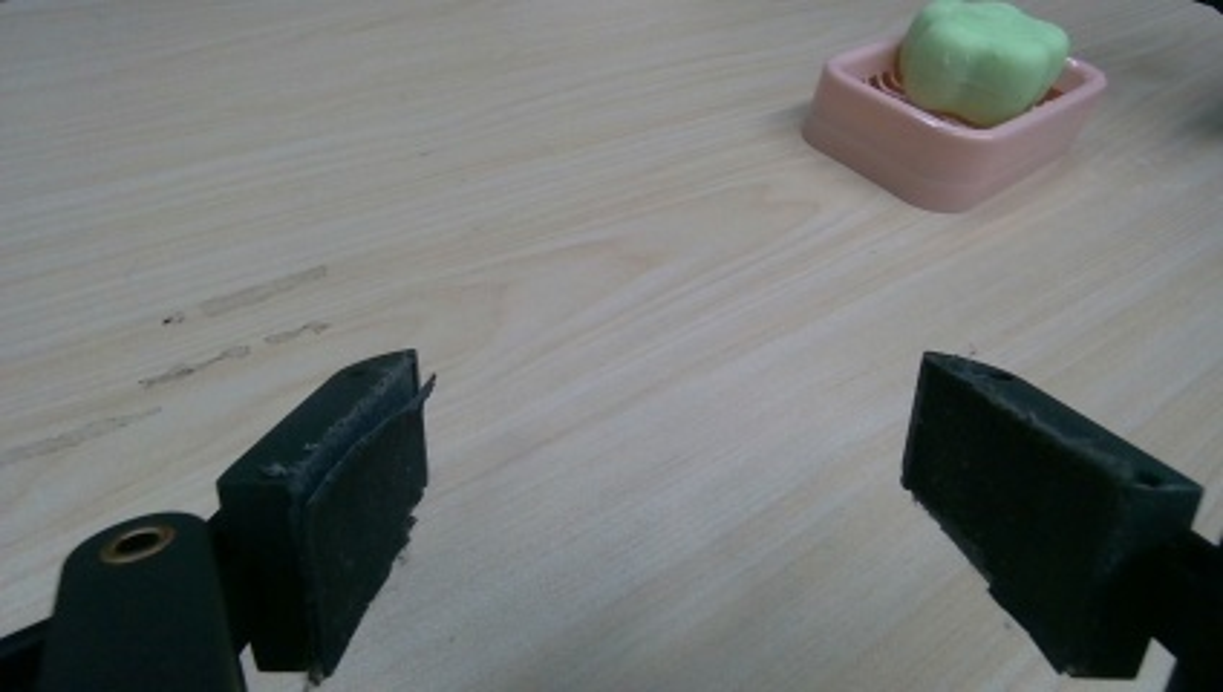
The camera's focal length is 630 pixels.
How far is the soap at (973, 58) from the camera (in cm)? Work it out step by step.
True size ≈ 6.2 cm
Endpoints: (906, 36), (1051, 84)
Size in the image = √((1051 - 906)² + (84 - 36)²) = 153 px
Distance from the camera = focal length · true size / size in the image = 630 · 6.2 / 153 = 25.5 cm
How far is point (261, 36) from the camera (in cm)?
32.9
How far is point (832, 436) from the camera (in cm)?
18.2
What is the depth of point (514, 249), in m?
0.23
